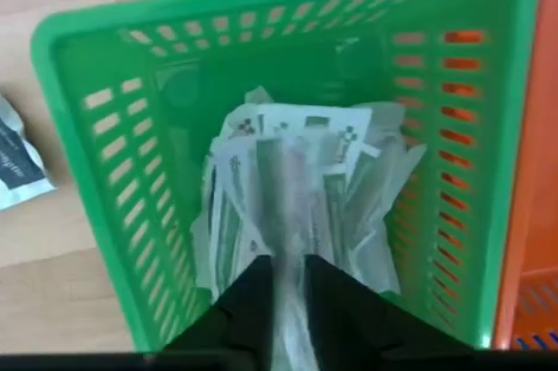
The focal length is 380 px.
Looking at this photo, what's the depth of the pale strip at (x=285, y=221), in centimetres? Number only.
11
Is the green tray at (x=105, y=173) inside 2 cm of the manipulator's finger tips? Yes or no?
No
